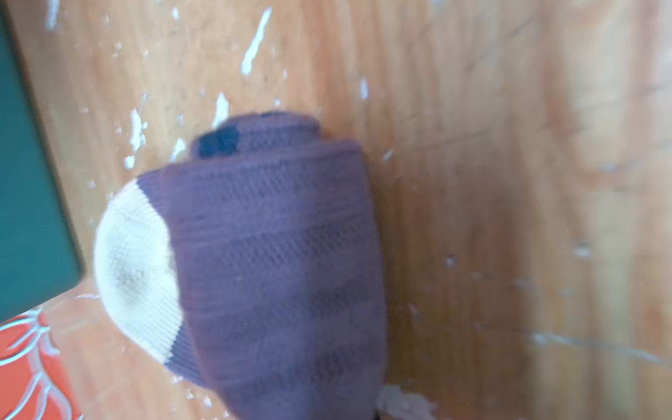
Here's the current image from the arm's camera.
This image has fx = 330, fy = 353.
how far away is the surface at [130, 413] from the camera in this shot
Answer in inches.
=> 12 inches.
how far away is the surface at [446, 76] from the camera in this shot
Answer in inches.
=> 3 inches.
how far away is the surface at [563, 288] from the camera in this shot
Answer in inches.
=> 3 inches.
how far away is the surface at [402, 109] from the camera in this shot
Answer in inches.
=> 3 inches.
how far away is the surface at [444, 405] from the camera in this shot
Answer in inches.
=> 4 inches.
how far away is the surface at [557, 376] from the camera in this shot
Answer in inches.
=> 3 inches.
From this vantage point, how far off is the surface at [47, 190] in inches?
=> 9 inches.
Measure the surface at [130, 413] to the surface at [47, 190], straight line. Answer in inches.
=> 8 inches.
